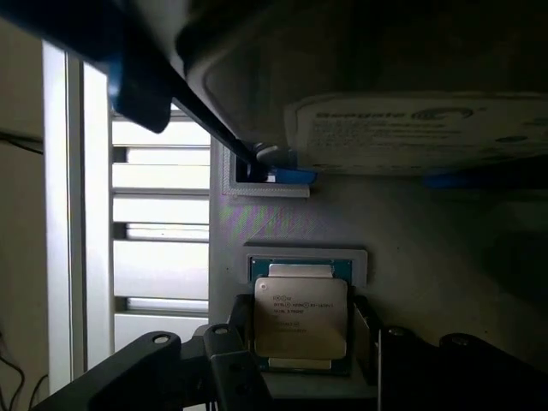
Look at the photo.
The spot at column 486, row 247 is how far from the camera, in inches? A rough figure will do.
About 6 in
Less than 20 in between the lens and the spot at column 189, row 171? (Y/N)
Y
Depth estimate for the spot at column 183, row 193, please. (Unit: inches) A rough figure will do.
About 7 in
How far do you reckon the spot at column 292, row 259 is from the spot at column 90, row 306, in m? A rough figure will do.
About 0.11 m
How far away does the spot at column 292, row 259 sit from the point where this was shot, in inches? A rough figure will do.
About 6 in
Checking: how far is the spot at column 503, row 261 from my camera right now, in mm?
About 157 mm
